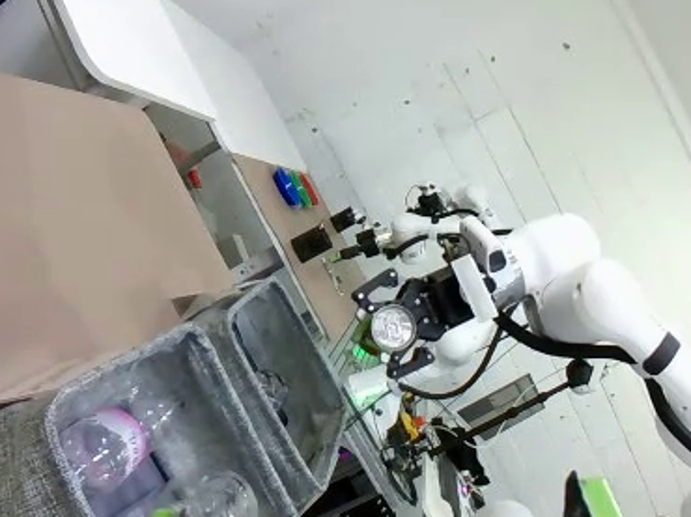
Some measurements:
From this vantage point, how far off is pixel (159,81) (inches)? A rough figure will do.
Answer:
47 inches.
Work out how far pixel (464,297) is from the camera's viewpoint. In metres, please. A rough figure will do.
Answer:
0.77 metres.
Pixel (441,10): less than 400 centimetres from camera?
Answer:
Yep.
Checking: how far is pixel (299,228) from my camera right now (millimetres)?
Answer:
2189 millimetres.
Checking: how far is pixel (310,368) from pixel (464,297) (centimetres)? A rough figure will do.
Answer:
28 centimetres.
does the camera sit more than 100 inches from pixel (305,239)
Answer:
Nope.
